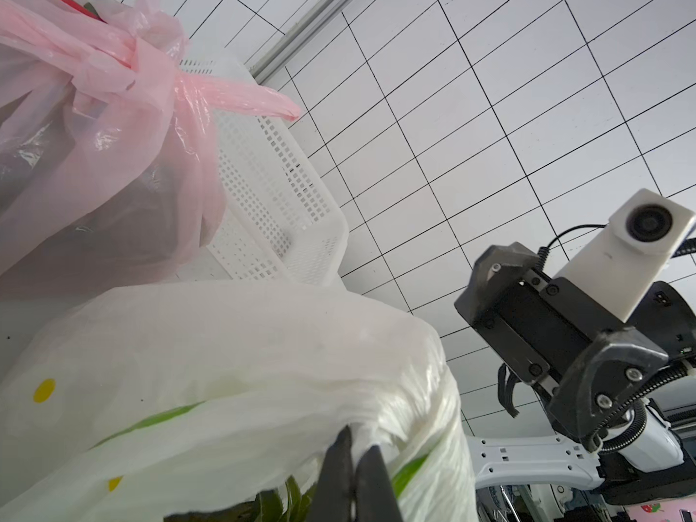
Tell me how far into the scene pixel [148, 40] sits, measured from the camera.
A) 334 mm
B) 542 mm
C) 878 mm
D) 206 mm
D)
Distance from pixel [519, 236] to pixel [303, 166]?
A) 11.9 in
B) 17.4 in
B)
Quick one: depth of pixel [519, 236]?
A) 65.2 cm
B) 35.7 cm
A)
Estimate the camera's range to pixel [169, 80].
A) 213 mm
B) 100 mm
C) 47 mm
A)
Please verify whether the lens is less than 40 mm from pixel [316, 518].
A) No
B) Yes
A)
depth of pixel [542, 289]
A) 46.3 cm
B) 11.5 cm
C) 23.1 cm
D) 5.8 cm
C)
